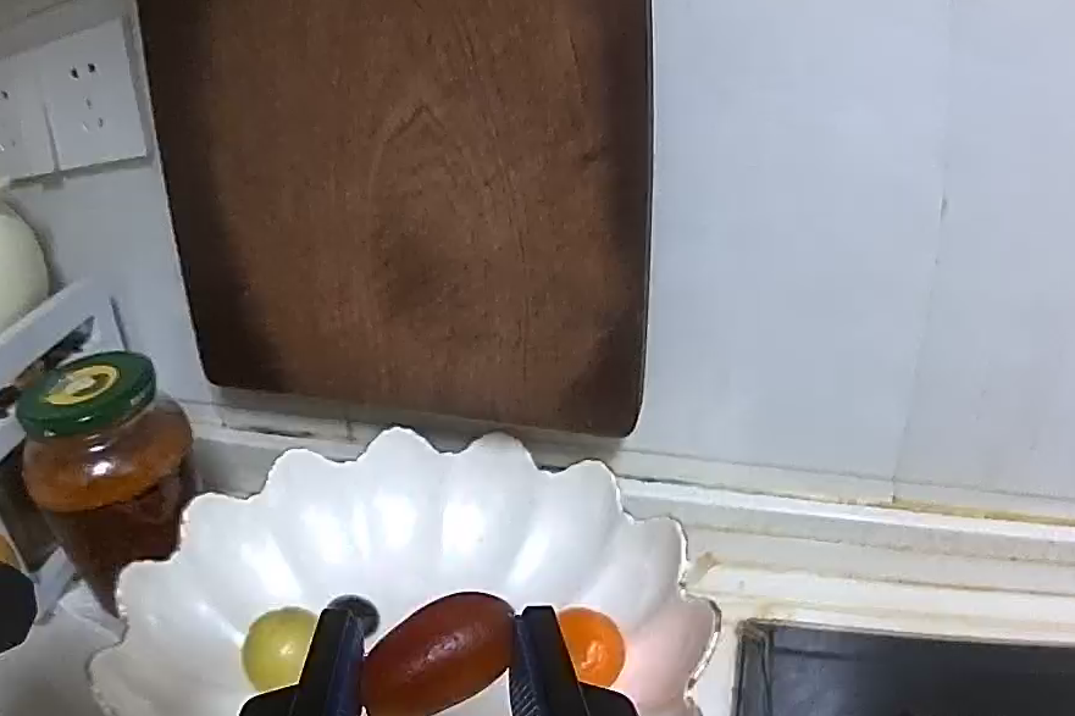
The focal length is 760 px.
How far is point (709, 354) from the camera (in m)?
0.370
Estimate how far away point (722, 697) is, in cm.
33.6
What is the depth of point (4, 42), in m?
0.405
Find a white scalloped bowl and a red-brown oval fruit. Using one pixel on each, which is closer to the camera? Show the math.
White scalloped bowl: at (400, 526), depth ≈ 43.3 cm
Red-brown oval fruit: at (455, 642), depth ≈ 11.9 cm
Depths: 11.9 < 43.3
Closer to the camera: red-brown oval fruit
